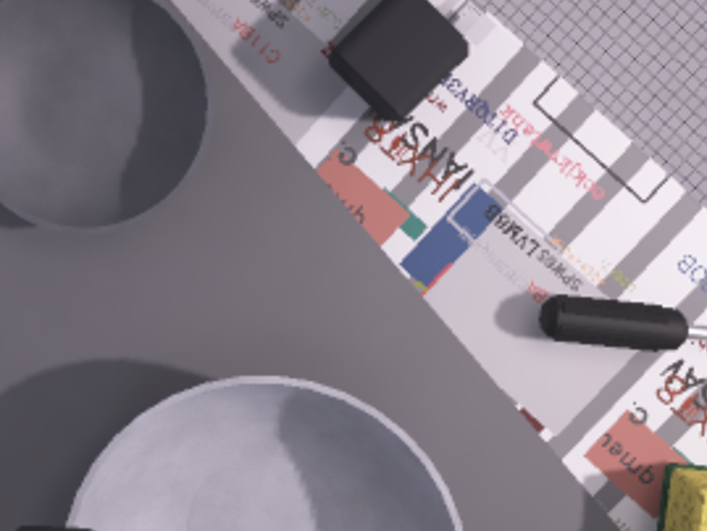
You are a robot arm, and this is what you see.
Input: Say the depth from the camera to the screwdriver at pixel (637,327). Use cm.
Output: 40.4 cm.
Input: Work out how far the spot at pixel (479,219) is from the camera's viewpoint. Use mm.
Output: 411 mm.
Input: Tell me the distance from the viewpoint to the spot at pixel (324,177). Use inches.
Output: 15.8 in.
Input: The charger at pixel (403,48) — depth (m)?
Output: 0.363 m.
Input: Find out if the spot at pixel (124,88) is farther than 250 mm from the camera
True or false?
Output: True.
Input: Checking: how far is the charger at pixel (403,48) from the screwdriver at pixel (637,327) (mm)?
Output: 156 mm.
